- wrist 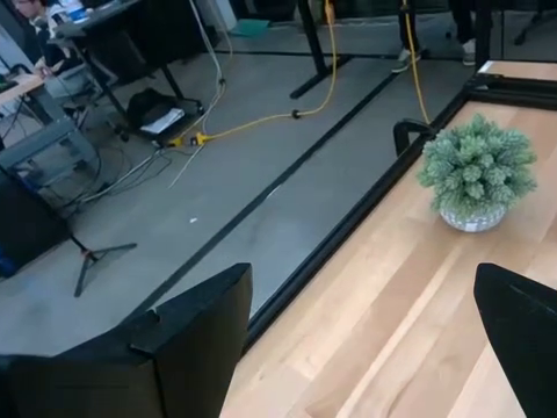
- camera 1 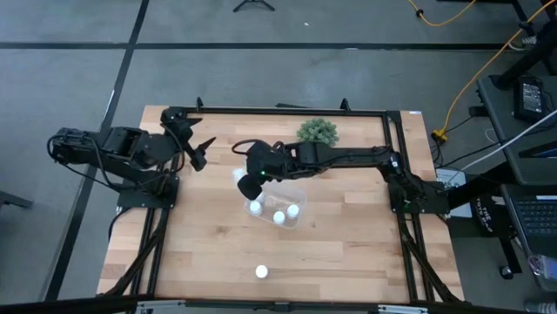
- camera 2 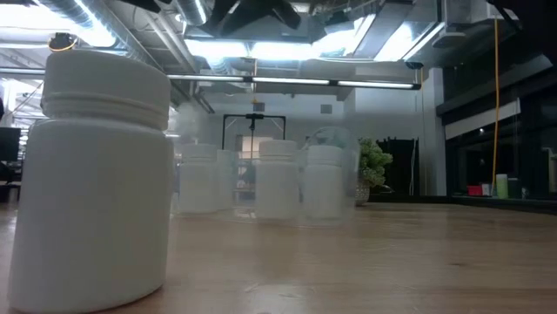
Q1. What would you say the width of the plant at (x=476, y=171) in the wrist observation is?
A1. roughly 137 mm

